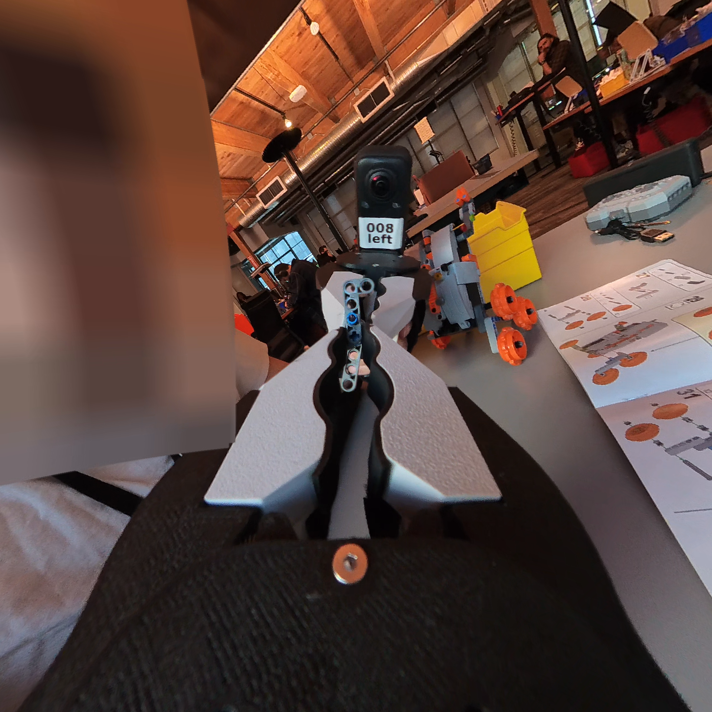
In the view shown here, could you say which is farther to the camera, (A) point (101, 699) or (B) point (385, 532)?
(B) point (385, 532)

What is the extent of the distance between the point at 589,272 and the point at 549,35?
651.9 centimetres

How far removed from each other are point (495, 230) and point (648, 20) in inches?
183.93

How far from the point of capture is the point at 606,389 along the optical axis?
0.215 m

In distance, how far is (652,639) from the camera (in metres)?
0.119

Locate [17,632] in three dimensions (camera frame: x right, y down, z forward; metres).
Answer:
(-0.225, 0.183, 0.198)

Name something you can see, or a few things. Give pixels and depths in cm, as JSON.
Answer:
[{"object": "yellow bin", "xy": [504, 246], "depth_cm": 42.0}, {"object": "blue pin", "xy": [351, 318], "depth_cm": 14.8}, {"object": "thin grey beam", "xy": [354, 356], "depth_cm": 15.0}]

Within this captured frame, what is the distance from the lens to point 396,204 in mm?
249

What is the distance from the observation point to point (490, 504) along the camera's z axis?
6.3 cm

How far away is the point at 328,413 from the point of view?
1.343 ft

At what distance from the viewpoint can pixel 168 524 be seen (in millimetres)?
60

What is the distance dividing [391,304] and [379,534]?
179mm

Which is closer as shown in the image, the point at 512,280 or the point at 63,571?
the point at 63,571

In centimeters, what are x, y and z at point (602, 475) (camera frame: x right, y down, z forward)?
(14.7, 7.1, 17.8)

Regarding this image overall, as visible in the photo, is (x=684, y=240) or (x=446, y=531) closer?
(x=446, y=531)

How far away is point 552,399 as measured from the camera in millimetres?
245

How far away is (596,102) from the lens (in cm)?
226.0

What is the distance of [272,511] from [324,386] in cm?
4.4
